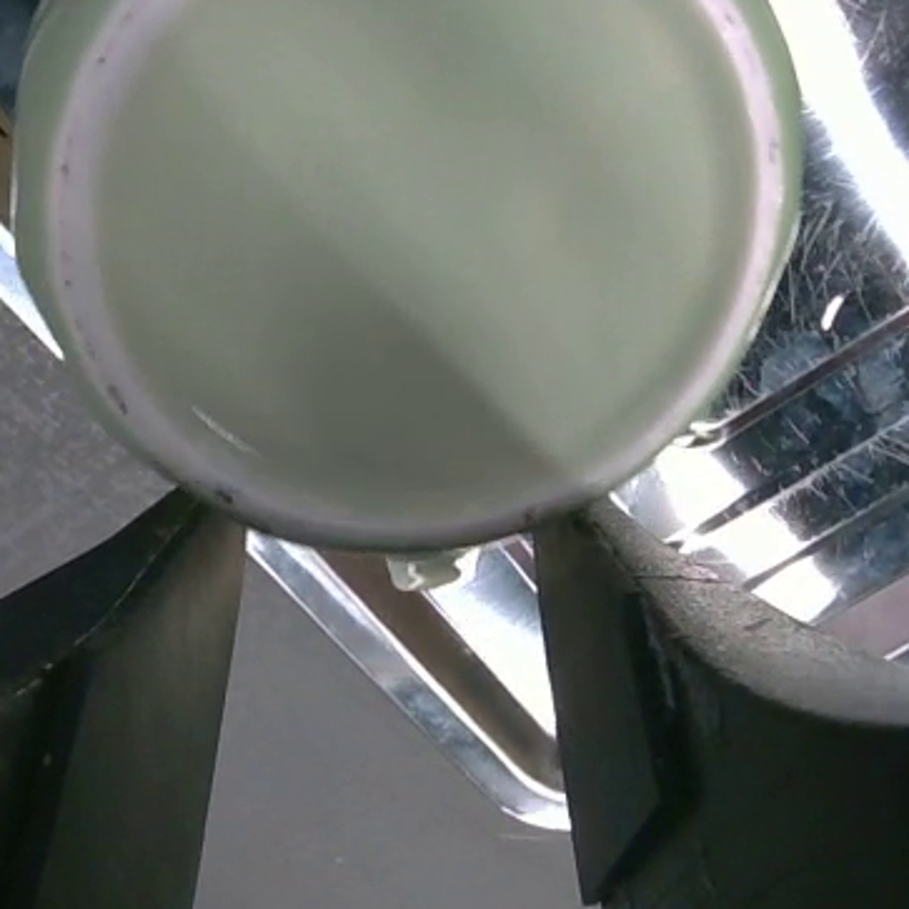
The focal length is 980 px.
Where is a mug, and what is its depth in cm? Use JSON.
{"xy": [406, 133], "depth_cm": 9.0}
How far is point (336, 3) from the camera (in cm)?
8.5
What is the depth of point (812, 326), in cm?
20.6
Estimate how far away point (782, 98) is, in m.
0.093
